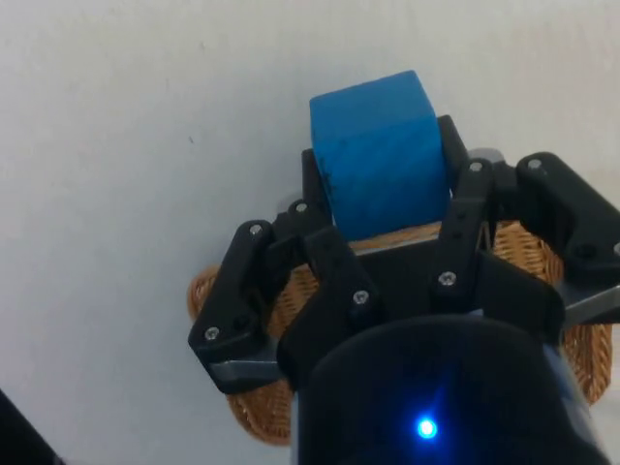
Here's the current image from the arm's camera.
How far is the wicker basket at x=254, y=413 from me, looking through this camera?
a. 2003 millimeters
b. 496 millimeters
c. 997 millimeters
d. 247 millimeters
b.

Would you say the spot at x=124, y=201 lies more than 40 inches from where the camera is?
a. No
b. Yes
a.

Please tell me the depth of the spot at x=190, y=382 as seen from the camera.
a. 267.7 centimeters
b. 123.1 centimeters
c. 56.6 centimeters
c.

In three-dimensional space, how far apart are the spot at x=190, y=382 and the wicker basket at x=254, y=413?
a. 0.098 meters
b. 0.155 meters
a.

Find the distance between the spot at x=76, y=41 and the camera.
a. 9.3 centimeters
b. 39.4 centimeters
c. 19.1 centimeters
b.

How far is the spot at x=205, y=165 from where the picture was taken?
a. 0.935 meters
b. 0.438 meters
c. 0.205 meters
b.

